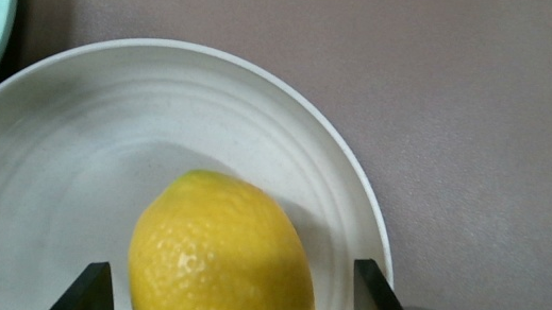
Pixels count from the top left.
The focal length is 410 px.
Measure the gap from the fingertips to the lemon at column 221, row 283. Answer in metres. The gap from the gripper tips to the lemon at column 221, row 283 is around 0.044 meters.
